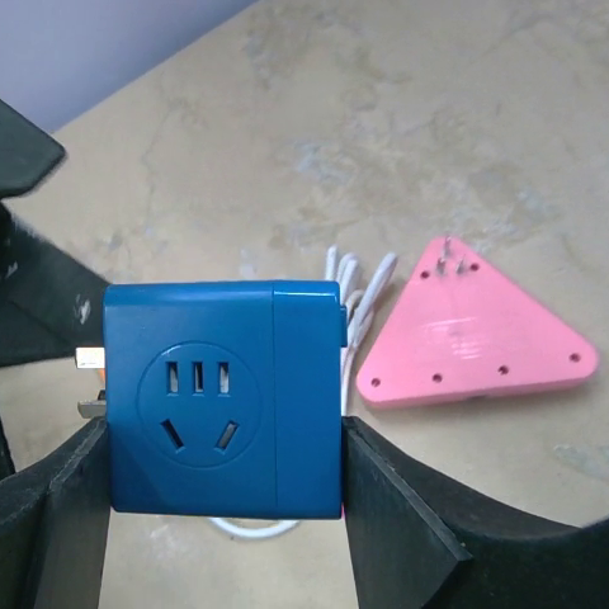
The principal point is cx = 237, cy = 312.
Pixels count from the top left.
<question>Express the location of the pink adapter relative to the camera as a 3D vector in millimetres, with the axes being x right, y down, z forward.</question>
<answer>158, 20, 370</answer>
